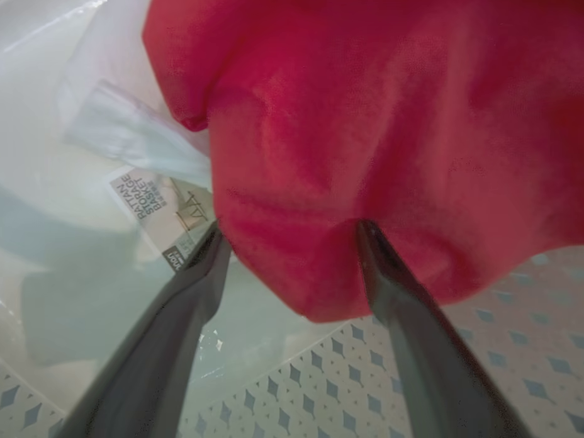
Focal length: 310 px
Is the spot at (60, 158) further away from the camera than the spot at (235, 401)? nope
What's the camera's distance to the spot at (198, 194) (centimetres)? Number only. 14.1
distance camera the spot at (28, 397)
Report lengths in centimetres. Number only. 12.5
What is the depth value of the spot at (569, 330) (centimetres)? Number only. 12.0
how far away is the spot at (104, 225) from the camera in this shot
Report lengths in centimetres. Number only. 13.4
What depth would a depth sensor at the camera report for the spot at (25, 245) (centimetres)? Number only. 12.6
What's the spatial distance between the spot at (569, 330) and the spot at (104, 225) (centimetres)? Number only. 19.8
